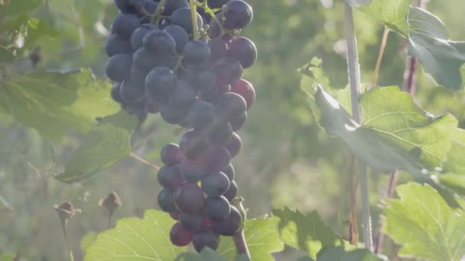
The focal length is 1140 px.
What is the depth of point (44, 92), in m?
0.749
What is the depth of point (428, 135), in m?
0.596
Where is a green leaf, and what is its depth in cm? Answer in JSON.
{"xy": [101, 147], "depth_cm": 65.4}
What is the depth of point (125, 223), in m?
0.649
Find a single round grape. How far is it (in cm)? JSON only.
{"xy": [159, 43], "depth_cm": 59.9}
